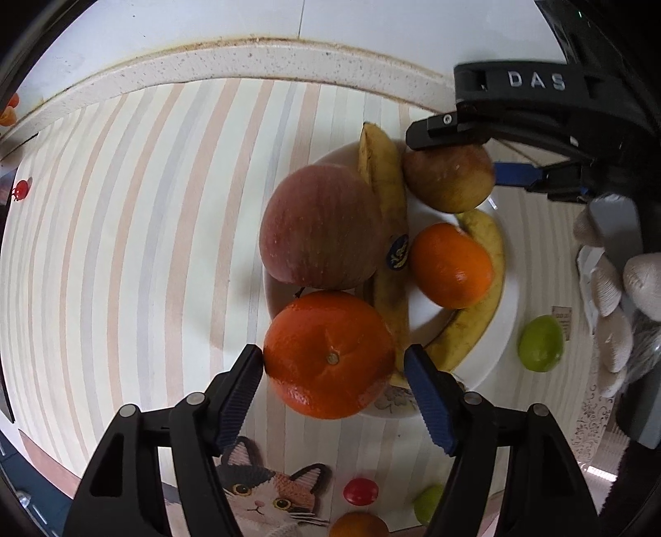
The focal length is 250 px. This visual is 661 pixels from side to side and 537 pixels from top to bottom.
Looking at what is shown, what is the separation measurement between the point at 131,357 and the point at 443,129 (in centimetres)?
25.9

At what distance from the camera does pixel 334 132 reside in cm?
19.4

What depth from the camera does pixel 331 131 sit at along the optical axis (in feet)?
0.635

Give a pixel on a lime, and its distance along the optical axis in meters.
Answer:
(540, 344), 0.180 meters

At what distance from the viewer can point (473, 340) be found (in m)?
0.160

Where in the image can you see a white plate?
(502,322)

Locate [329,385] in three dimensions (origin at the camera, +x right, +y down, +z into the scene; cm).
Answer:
(-0.1, 4.3, 9.7)

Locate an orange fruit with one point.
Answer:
(357, 526)

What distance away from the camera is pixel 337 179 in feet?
0.345

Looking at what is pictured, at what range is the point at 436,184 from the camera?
0.446 feet

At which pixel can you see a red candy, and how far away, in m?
(360, 492), 0.156 m

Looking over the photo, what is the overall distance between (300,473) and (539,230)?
14.76 inches

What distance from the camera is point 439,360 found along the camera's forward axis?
0.501 feet

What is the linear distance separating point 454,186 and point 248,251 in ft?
0.472

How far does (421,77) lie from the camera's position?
0.174 m

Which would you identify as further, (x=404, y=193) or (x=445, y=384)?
(x=404, y=193)

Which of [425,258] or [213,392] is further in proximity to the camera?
[425,258]

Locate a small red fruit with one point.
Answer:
[22,189]

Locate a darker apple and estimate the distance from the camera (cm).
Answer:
(448,178), 12.8 cm

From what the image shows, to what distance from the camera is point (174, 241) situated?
16.4 cm

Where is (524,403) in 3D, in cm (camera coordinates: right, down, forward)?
(23.6, 15.1, 21.6)

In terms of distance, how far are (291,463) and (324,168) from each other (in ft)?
0.690

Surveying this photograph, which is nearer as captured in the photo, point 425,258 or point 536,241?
point 425,258
